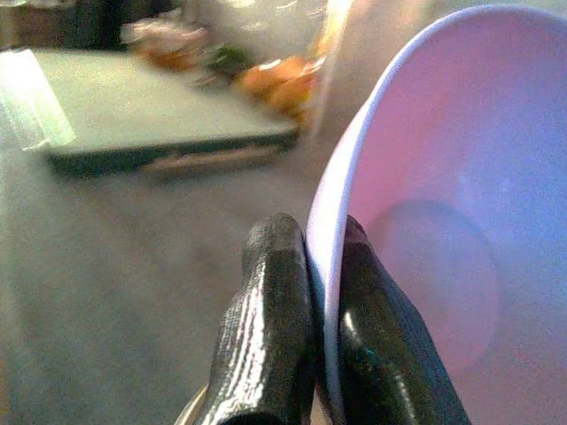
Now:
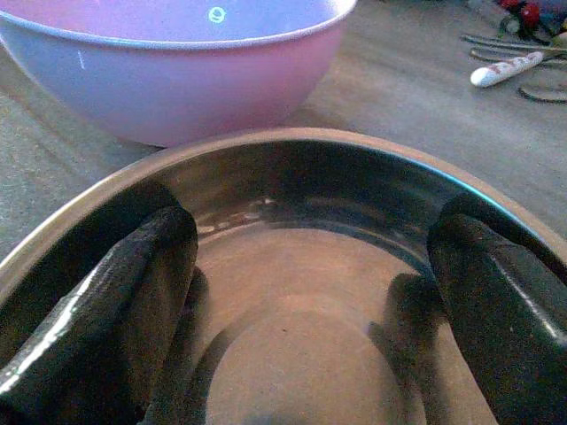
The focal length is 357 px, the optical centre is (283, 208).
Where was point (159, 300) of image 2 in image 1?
on the gripper
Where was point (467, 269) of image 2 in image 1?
on the gripper
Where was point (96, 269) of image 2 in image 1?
on the gripper
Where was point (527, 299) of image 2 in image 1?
out of view
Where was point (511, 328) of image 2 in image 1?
on the gripper
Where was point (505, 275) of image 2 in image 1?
on the gripper
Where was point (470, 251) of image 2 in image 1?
on the gripper
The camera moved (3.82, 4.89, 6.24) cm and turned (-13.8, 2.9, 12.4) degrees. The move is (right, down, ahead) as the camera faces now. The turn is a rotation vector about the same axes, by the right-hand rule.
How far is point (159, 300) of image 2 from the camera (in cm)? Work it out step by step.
Match in image 1: it moves with the camera, so can't triangulate
Depth by eye ≈ 7.3 cm
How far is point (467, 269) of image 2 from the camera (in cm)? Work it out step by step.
Match in image 1: it moves with the camera, so can't triangulate
Depth by eye ≈ 8.0 cm
